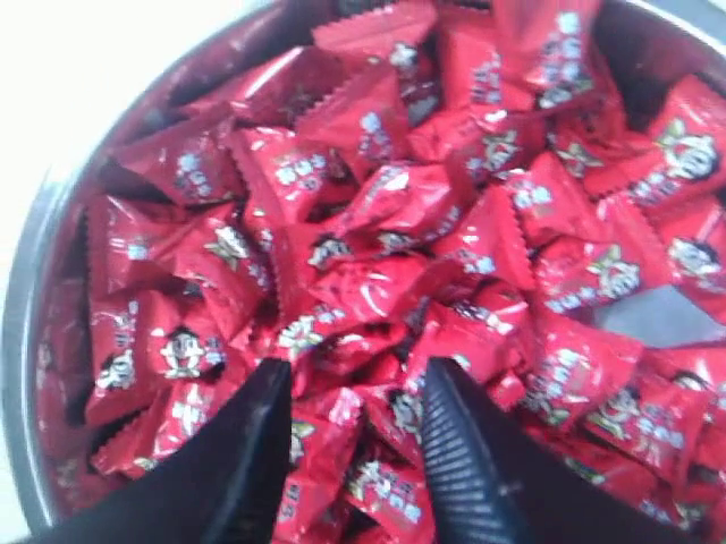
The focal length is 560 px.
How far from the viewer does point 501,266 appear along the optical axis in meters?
0.155

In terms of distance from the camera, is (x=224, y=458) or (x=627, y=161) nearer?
(x=224, y=458)

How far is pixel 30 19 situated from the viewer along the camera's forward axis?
18.0cm

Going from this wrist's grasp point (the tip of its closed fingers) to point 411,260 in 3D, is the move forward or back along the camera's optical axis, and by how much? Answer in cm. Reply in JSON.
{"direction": "forward", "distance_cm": 2.4}

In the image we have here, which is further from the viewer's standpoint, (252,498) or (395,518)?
(395,518)

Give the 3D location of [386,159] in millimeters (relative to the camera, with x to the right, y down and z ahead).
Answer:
(7, -24, 152)

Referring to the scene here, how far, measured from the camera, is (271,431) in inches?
3.71

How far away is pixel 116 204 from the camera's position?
6.08 inches

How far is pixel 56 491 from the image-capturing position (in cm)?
15.7

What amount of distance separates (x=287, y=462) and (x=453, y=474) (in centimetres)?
3.6

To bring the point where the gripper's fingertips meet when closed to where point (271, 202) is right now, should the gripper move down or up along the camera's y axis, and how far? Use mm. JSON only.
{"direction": "up", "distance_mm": 45}

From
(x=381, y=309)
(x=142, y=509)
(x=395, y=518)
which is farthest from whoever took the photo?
(x=395, y=518)

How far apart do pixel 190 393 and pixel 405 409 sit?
68 millimetres

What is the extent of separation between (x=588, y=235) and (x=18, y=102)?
0.593 ft

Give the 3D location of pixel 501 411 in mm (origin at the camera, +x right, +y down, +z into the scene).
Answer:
(24, 27, 94)

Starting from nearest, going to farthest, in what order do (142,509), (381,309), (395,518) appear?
(142,509) < (381,309) < (395,518)

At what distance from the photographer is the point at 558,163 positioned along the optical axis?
155mm

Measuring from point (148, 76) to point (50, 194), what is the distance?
0.130 ft

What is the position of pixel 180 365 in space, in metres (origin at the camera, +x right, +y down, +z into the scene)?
(-0.053, 0.035, 0.166)

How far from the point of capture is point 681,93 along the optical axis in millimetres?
139

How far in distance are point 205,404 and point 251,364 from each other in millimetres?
20

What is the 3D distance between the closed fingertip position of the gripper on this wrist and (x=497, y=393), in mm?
46

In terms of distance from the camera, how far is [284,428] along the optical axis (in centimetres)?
10.6

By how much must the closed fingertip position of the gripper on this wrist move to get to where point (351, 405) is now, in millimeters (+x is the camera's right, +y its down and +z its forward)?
(-2, 10, 30)

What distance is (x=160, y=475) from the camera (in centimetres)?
7.3

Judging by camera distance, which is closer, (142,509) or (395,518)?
(142,509)

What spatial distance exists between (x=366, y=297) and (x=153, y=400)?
80 mm
